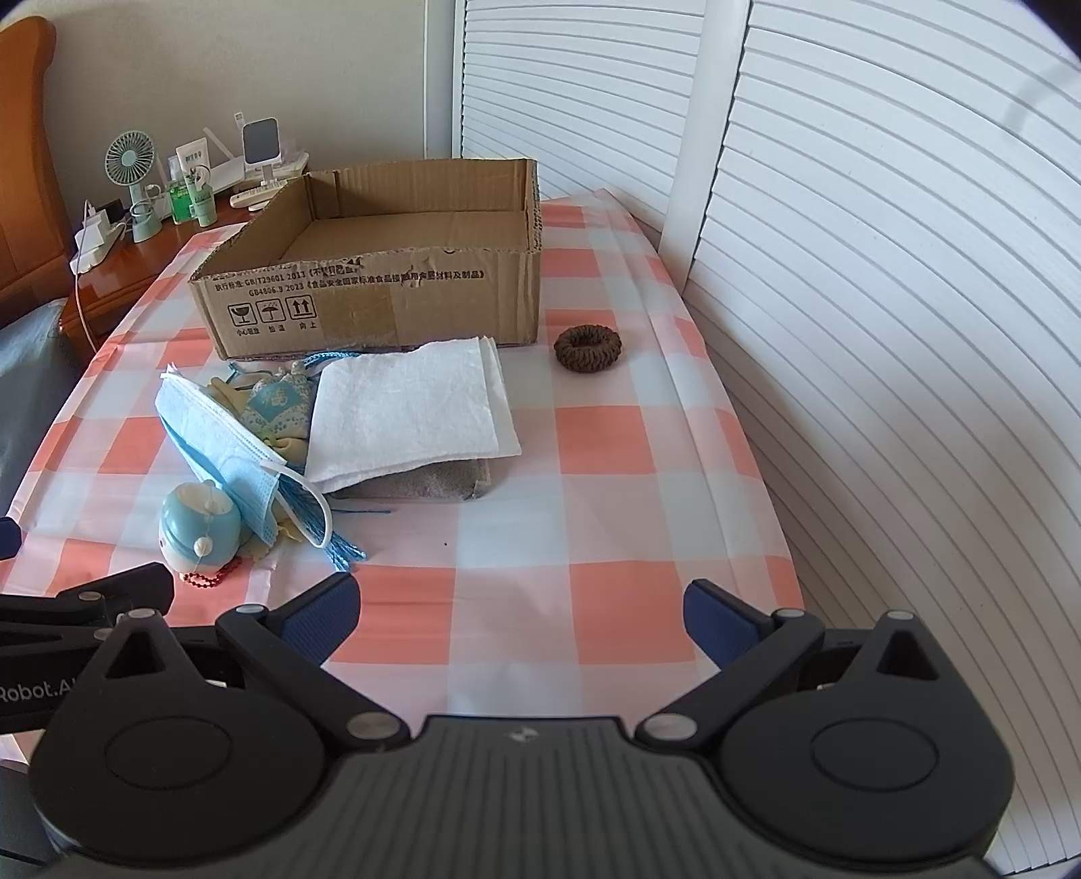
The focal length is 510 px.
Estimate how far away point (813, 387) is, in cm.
38.3
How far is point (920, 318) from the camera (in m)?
0.27
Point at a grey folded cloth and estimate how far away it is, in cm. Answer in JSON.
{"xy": [433, 482], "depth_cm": 27.0}
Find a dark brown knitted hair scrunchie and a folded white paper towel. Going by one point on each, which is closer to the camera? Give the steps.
Dark brown knitted hair scrunchie: at (588, 349), depth: about 33.9 cm
Folded white paper towel: at (406, 413), depth: about 26.1 cm
Comparison: 26.1 < 33.9
Closer to the camera: folded white paper towel
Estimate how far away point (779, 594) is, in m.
0.24
